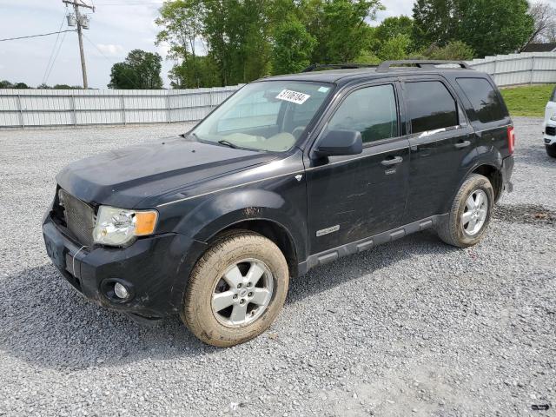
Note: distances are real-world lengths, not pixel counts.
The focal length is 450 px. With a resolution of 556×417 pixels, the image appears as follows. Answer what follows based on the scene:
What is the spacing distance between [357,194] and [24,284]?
3.14 metres

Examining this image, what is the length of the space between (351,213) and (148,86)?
6915 centimetres

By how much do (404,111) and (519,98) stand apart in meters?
21.6

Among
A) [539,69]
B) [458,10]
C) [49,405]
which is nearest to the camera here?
[49,405]

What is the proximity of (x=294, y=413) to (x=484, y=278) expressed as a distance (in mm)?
2543

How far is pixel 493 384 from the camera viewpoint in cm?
275

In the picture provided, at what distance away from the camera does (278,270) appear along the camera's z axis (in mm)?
3266

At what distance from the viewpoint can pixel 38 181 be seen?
29.0 feet

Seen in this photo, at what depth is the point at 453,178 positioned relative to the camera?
450cm

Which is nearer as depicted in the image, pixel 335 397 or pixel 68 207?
pixel 335 397

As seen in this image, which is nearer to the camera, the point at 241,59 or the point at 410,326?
the point at 410,326

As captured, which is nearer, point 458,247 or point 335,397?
point 335,397

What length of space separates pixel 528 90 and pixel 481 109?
23.0 meters

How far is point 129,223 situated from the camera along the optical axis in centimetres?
279

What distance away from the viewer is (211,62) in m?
46.0

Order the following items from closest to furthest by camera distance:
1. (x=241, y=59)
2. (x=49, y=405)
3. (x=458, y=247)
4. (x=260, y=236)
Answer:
(x=49, y=405), (x=260, y=236), (x=458, y=247), (x=241, y=59)

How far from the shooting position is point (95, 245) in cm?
290

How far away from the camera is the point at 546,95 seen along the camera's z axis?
22.7 m

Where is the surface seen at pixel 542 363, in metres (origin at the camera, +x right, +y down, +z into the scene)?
(1.73, 1.01, 2.93)

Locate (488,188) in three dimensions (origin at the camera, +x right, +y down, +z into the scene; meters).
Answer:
(2.28, -0.22, 4.86)

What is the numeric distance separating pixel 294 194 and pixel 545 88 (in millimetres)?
26906

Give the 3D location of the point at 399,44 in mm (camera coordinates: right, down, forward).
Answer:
(10752, -14529, 39750)

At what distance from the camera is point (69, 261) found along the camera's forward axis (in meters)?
3.04
